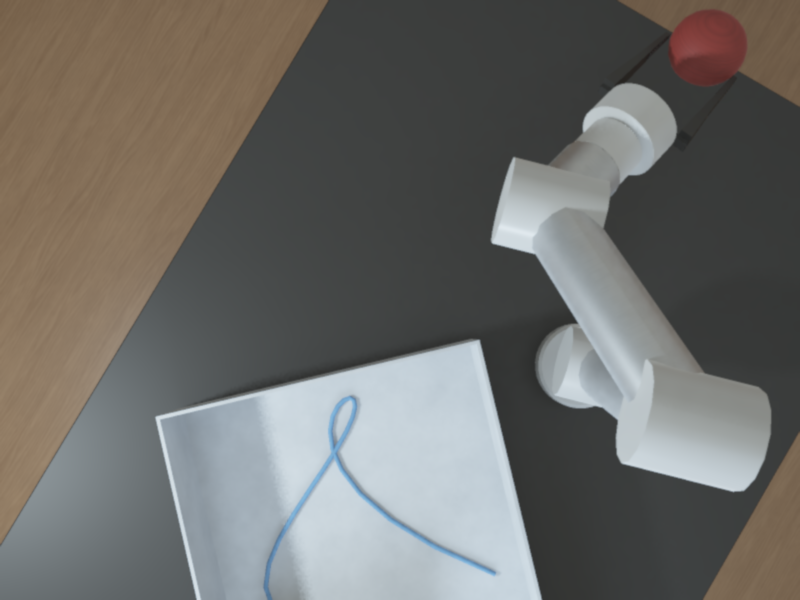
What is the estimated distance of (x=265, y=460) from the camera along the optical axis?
1.186 metres

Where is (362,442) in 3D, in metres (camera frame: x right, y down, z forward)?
(-0.050, 0.190, 1.187)

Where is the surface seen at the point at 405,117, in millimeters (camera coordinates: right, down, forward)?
(7, -247, 1204)

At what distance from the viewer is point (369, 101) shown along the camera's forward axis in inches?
47.44

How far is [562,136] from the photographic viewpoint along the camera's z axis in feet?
3.948

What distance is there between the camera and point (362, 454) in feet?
3.892

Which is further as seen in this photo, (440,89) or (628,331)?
(440,89)

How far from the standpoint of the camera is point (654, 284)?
1.197 metres

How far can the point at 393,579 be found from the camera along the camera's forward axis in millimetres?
1181

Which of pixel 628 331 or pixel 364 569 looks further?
pixel 364 569

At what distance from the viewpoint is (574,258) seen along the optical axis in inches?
30.54

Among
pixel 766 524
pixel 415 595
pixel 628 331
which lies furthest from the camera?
pixel 766 524

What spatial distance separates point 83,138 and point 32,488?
32.77 inches

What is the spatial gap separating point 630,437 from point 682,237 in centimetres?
57.6

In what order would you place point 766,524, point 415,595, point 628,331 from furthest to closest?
point 766,524 → point 415,595 → point 628,331

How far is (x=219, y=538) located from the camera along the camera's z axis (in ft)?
3.879

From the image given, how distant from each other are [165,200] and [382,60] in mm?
1052

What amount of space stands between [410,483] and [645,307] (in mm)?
542

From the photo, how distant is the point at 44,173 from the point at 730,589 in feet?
6.188

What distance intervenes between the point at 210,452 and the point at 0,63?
1.395m

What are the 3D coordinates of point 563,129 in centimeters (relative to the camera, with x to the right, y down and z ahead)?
(22.1, -23.0, 120.4)

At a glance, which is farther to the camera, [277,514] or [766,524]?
[766,524]

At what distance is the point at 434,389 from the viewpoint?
1189 millimetres
